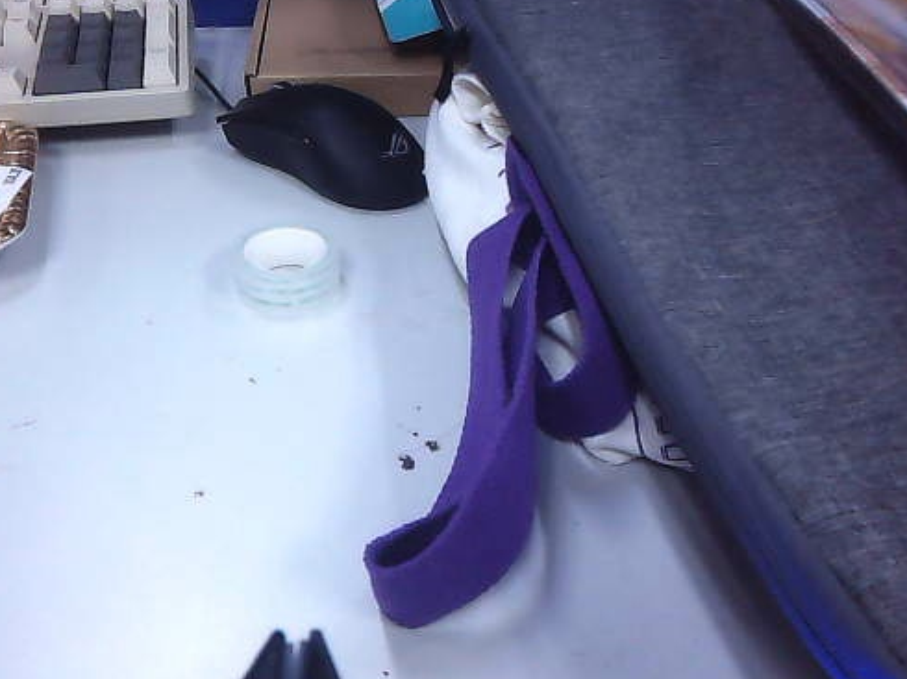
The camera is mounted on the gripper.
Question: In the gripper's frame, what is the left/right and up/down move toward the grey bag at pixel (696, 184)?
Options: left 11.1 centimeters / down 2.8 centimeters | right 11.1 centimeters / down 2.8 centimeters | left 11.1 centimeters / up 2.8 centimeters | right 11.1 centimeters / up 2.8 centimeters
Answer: right 11.1 centimeters / down 2.8 centimeters

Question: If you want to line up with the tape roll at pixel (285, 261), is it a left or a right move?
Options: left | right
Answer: left

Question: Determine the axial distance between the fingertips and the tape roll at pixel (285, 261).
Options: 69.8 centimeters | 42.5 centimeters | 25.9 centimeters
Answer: 25.9 centimeters

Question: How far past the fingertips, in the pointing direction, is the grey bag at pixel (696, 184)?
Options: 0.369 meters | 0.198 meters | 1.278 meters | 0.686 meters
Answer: 0.198 meters

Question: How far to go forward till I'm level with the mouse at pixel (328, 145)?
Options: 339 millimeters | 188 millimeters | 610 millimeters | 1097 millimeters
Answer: 339 millimeters

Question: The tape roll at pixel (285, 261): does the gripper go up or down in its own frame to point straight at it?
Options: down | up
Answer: down

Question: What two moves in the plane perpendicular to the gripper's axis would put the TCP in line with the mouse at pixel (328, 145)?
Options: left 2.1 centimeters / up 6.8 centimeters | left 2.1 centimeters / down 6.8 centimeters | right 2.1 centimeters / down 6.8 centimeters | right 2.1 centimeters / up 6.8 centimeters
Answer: left 2.1 centimeters / down 6.8 centimeters

